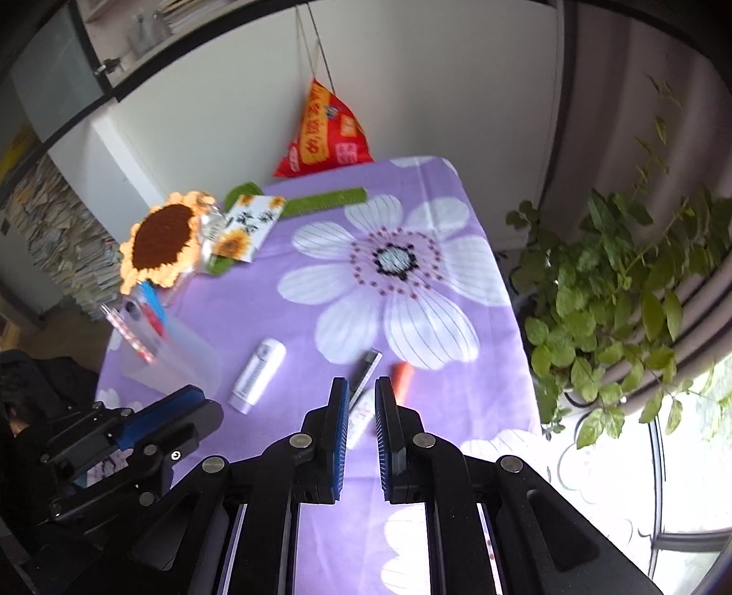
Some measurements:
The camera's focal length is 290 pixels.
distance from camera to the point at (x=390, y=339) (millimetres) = 262
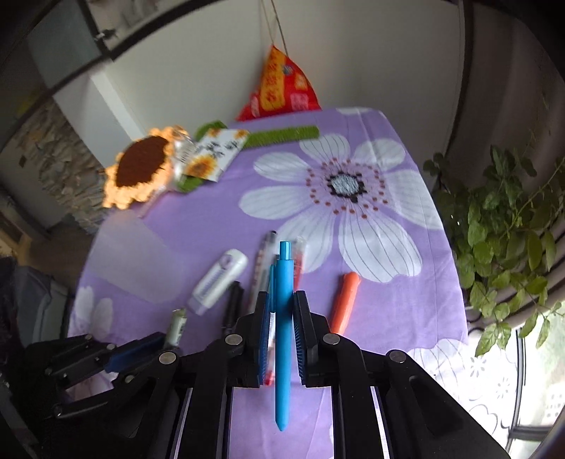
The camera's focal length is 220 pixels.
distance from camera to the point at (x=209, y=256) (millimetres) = 245
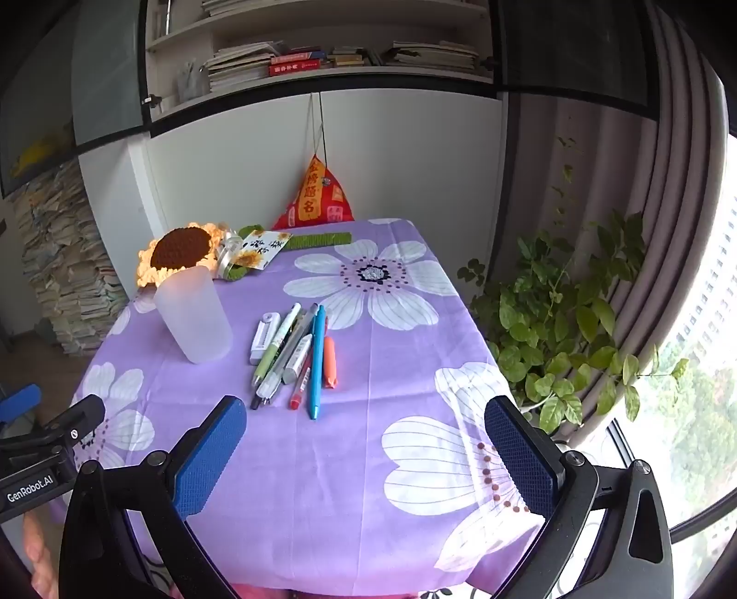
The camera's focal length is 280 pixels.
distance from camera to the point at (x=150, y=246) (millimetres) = 463
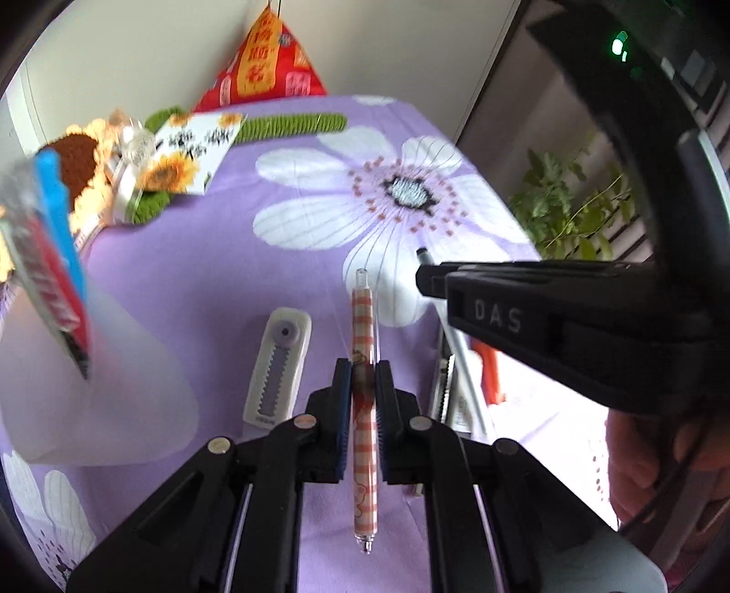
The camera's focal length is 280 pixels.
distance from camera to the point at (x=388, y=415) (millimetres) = 84
